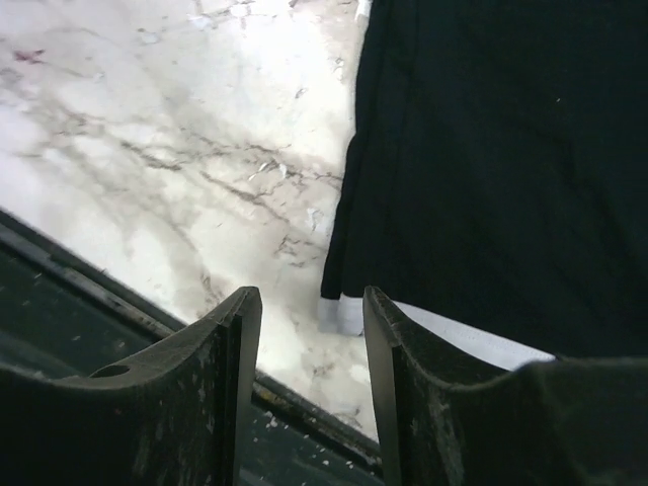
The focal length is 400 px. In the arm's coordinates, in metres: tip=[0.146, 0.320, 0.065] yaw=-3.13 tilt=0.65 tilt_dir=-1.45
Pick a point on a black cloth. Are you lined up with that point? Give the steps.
Black cloth: at (491, 208)
Going straight down, the gripper lands at: (324, 263)
Gap right in the image ≈ 0.077 m
Gap up in the image ≈ 0.027 m
Image right, in the arm's axes = (cos(yaw), sin(yaw)) = (cos(-3.13), sin(-3.13)) = (-1.000, -0.012)
Image up, in the arm's axes = (-sin(yaw), cos(yaw)) = (0.012, -1.000)
Move = gap right * image right + gap up * image up = 0.077 * (-1.000, -0.012) + 0.027 * (0.012, -1.000) = (-0.077, -0.028) m
New position = tip + move = (0.146, 0.320) + (-0.077, -0.028) = (0.069, 0.292) m
Distance to move = sqrt((-0.077)^2 + (-0.028)^2) = 0.082 m
Lined up (within 0.02 m)? 0.082 >= 0.02, so no
